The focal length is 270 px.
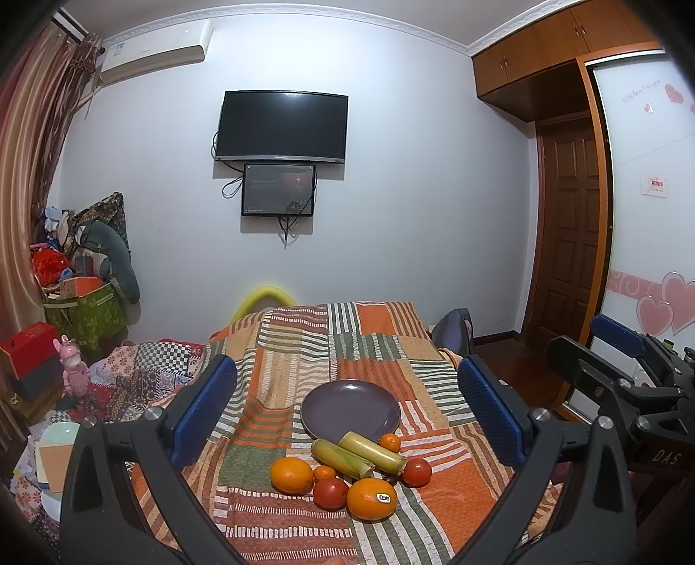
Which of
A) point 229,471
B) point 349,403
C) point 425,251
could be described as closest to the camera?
point 229,471

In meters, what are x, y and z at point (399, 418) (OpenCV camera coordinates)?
(0.099, 0.264, 0.458)

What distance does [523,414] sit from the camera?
0.223 feet

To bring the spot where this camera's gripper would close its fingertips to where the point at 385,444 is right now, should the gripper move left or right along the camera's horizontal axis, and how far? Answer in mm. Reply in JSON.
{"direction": "right", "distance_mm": 62}

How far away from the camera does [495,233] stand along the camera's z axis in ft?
6.064

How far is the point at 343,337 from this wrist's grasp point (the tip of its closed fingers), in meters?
0.664

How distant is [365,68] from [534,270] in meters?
2.074

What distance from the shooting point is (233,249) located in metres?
1.413

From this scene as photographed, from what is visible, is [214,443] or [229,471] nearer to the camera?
[229,471]

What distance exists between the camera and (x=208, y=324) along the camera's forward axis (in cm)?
146.2

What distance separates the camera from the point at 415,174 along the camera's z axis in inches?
62.34

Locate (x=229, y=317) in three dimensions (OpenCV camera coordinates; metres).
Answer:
(-0.716, 0.223, 1.489)

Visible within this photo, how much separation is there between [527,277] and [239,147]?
2.416m

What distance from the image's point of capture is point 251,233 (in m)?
1.422

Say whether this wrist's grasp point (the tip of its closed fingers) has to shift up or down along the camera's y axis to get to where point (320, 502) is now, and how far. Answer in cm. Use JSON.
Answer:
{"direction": "down", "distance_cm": 26.2}

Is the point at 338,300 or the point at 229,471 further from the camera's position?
the point at 338,300

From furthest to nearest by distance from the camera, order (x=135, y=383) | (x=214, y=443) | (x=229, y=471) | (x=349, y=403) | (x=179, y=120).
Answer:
(x=179, y=120) → (x=135, y=383) → (x=349, y=403) → (x=214, y=443) → (x=229, y=471)

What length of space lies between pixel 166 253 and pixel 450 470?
1.643 meters

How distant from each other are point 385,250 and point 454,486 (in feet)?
4.742

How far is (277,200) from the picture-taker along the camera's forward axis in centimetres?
134.3

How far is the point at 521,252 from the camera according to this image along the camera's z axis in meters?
1.977

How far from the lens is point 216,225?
1359 mm

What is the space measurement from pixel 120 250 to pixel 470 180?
233.3cm

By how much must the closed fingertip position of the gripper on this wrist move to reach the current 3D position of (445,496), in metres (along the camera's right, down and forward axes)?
(0.140, 0.276, 0.142)

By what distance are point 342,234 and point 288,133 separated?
2.205 feet

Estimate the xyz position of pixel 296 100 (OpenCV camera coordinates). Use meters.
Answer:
(-0.292, -1.020, 1.245)

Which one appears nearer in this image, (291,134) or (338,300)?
(291,134)
